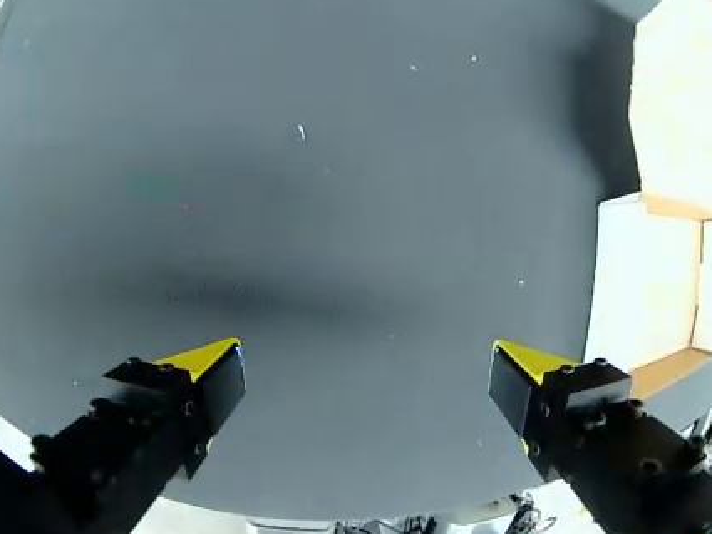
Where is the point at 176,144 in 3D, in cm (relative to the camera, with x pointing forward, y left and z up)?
(16.0, 9.5, 6.1)

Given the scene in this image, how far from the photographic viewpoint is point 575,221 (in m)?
0.200

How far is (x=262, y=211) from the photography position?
0.172 metres

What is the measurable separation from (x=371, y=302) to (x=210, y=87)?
5.65 inches

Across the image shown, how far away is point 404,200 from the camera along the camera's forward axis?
18.2 cm

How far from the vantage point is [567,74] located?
18.8cm

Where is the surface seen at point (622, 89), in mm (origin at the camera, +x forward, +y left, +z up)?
(197, -215, 135)

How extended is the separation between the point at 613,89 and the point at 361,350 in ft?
0.879

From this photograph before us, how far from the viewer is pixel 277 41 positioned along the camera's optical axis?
0.160 metres

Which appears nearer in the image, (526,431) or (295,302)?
(526,431)

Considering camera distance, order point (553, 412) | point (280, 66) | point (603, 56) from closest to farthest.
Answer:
point (553, 412)
point (280, 66)
point (603, 56)

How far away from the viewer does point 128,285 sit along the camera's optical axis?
0.166m

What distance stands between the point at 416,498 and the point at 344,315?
5.96 inches

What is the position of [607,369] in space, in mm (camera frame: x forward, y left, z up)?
(68, -60, -27)

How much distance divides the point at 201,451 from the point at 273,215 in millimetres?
122

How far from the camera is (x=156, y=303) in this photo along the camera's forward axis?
16.9 centimetres

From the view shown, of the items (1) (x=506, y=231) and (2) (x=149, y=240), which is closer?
(2) (x=149, y=240)

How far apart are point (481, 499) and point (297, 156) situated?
278mm

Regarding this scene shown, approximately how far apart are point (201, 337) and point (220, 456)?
81 mm

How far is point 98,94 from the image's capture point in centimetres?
14.7

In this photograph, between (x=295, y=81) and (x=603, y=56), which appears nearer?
(x=295, y=81)

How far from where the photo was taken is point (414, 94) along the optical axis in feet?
0.575

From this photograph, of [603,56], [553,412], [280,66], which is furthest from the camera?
[603,56]
